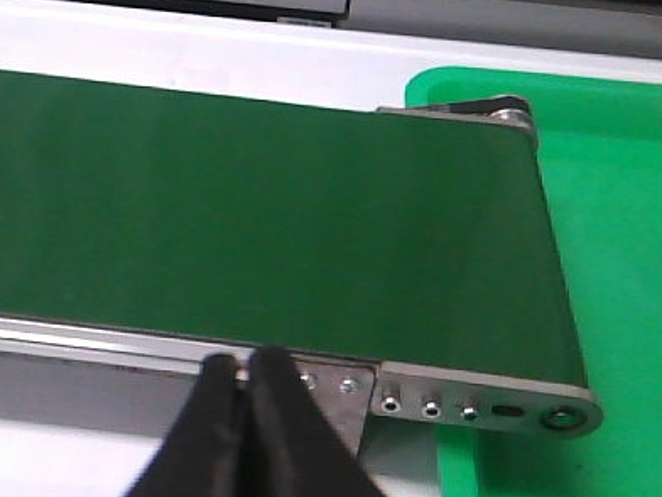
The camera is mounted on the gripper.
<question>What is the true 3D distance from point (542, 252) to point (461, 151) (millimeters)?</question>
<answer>Around 68 mm.</answer>
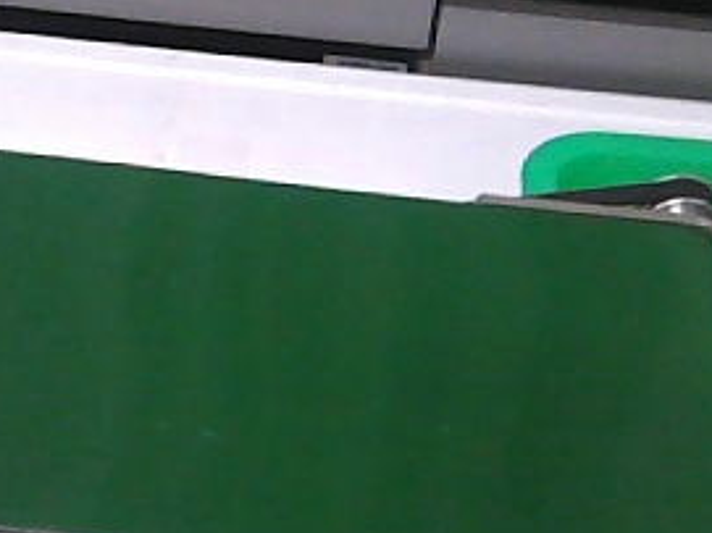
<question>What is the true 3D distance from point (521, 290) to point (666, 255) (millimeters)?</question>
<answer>Around 50 mm.</answer>
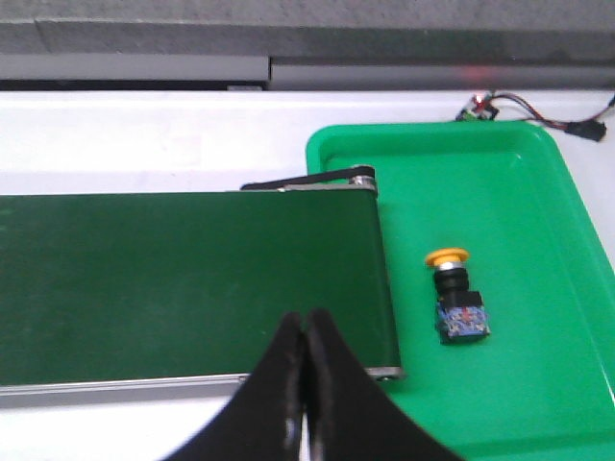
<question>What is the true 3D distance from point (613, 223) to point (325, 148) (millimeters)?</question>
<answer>Around 300 mm.</answer>
